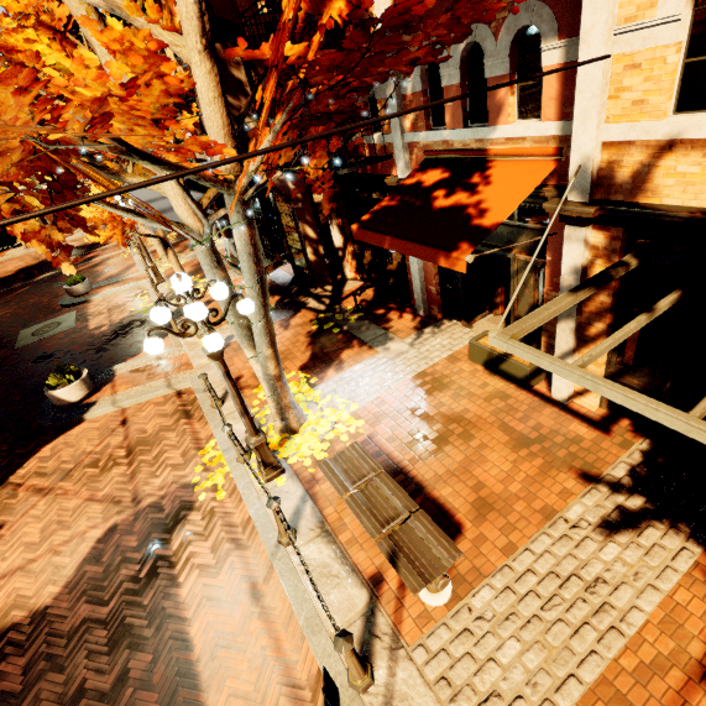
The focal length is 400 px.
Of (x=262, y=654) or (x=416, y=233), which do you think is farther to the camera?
(x=416, y=233)

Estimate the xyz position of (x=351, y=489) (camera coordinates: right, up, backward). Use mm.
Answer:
(-10, -1870, -5473)

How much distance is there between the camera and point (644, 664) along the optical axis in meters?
3.84

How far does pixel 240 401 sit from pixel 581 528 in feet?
16.2

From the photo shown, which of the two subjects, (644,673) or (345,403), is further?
(345,403)

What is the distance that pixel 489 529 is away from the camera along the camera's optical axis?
5255 millimetres

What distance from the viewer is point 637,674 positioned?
12.4 ft

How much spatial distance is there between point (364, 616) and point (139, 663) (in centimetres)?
287

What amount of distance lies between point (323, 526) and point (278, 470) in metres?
1.35

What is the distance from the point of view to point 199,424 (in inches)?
341

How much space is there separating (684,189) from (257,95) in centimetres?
462

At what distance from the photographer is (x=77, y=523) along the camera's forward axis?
278 inches

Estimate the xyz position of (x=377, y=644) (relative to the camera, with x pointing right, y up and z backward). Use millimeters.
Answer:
(281, -3250, -4443)

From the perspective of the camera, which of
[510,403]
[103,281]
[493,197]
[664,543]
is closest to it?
[664,543]

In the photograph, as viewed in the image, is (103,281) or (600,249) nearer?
(600,249)

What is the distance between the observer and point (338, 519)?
5874 millimetres

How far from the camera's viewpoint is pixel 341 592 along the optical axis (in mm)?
4988

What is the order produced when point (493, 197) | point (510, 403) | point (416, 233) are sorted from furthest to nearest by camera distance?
1. point (510, 403)
2. point (416, 233)
3. point (493, 197)

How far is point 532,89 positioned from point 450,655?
734 cm

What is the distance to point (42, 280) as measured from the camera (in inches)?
894

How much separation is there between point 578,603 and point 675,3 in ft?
19.9

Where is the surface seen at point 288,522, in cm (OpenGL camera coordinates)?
(-96, -254, -599)

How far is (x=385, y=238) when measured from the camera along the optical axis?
6710mm
